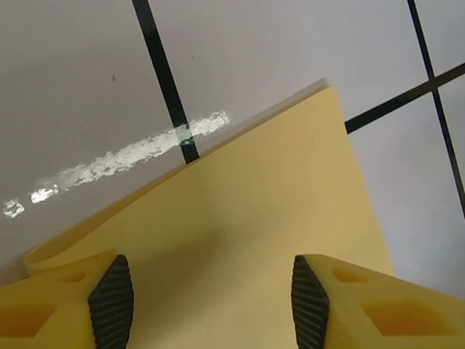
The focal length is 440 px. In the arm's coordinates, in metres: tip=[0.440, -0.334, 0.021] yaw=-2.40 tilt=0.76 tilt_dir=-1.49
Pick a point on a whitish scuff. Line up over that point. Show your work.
Whitish scuff: pixel (128, 162)
Spot straight below the gripper: (186, 263)
Offset right in the image: about -0.015 m
Offset up in the image: about 0.023 m
Image right, in the arm's axes = (cos(yaw), sin(yaw)) = (cos(-2.40), sin(-2.40)) = (-0.737, -0.675)
Image up, in the arm's axes = (-sin(yaw), cos(yaw)) = (0.675, -0.737)
Move = offset right * image right + offset up * image up = -0.015 * (-0.737, -0.675) + 0.023 * (0.675, -0.737) = (0.027, -0.007) m
New position = tip + move = (0.440, -0.334) + (0.027, -0.007) = (0.467, -0.341) m
Length of the move = sqrt(0.027^2 + (-0.007)^2) = 0.028 m
Lined up to begin with (within 0.02 m)? 0.028 >= 0.02, so no
